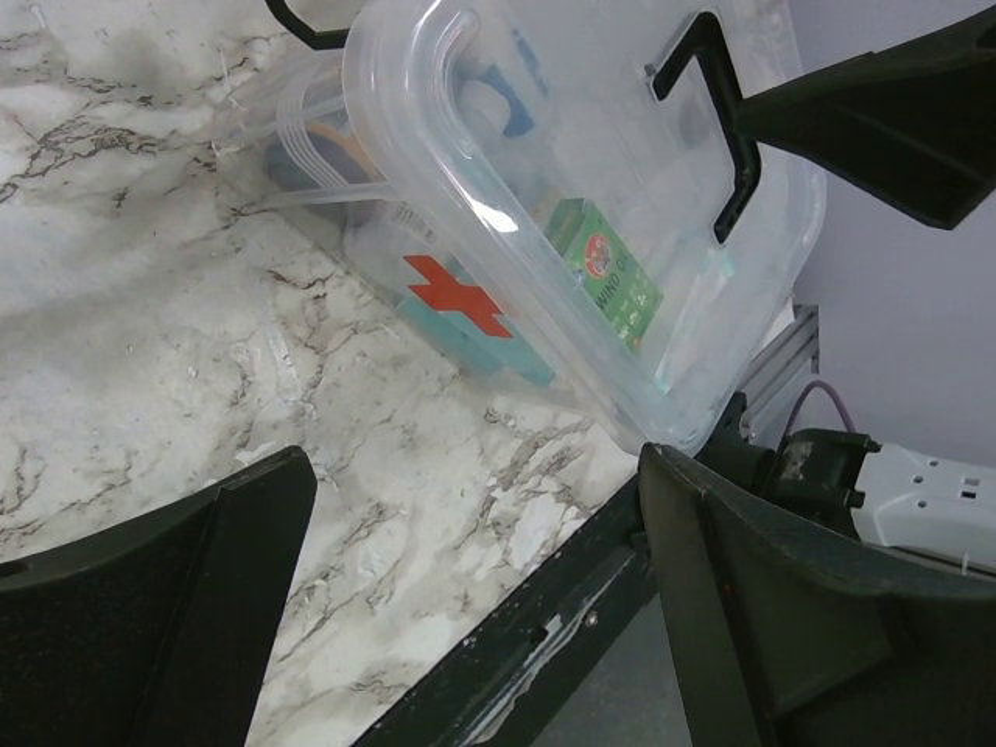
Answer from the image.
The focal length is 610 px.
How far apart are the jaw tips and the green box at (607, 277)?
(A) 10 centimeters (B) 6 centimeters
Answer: A
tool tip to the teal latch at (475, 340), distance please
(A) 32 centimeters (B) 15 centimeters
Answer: B
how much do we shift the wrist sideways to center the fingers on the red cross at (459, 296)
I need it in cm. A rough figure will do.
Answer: Left 1 centimeter
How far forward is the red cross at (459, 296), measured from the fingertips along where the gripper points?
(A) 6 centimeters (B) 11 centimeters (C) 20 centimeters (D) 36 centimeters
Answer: B
